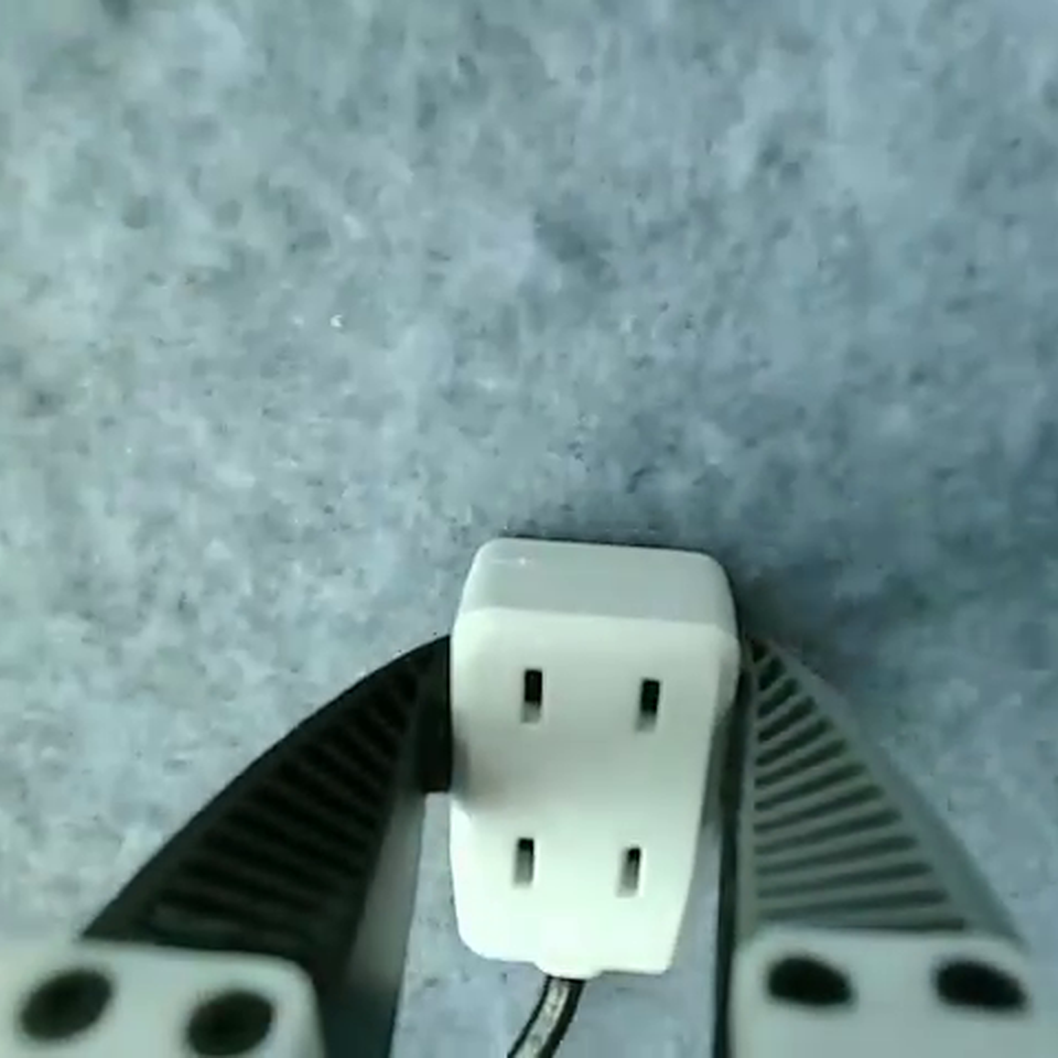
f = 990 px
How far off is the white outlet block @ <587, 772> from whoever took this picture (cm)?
11.1 centimetres, roughly.
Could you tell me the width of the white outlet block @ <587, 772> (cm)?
Something like 2.8 centimetres.
